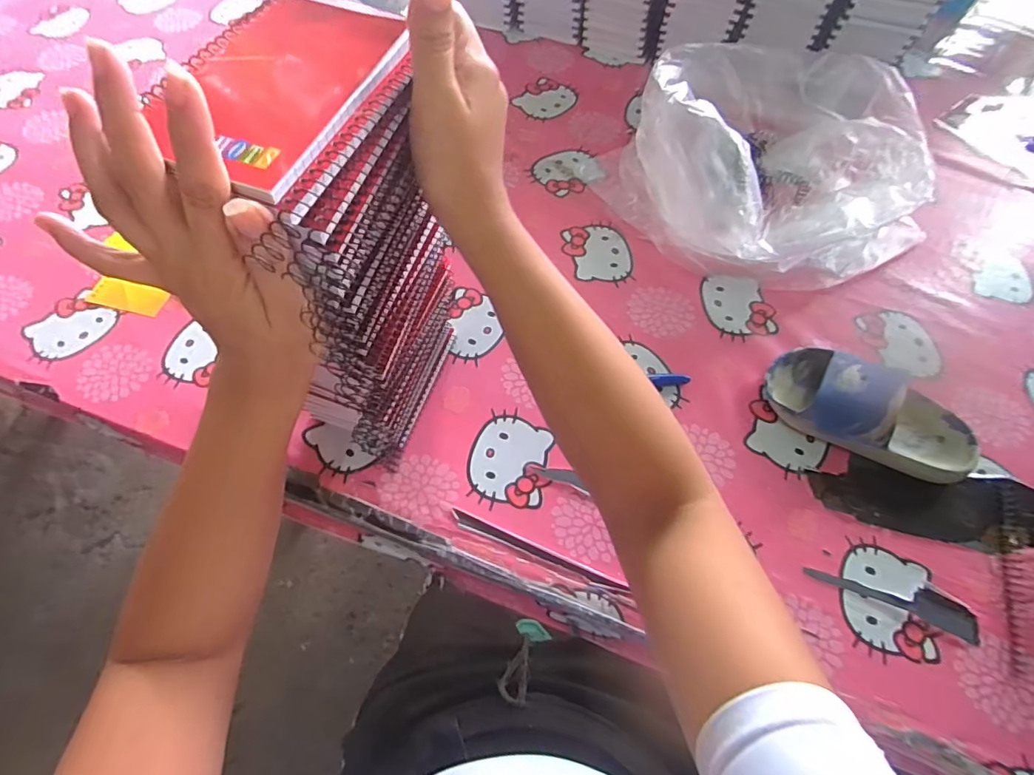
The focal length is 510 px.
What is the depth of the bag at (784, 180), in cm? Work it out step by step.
Opposite edges: (593, 187), (934, 187)
Physical size ≈ 36.3 cm
Apparent size = 934 − 593 = 341 px
Distance from the camera = focal length × physical size ÷ apparent size = 510 × 36.3 ÷ 341 = 54.3 cm
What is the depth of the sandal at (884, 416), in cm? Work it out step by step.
Opposite edges: (767, 370), (980, 455)
Physical size ≈ 20.0 cm
Apparent size = √((980 − 767)² + (455 − 370)²) = 229 px
Distance from the camera = focal length × physical size ÷ apparent size = 510 × 20.0 ÷ 229 = 44.5 cm
